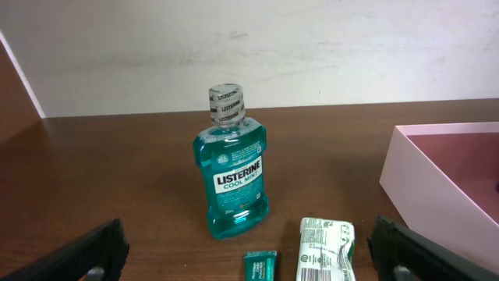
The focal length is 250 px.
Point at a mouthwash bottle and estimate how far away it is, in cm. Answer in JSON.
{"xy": [229, 145], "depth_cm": 23.8}
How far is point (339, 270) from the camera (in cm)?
22.0
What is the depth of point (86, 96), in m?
0.613
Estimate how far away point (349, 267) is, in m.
0.225
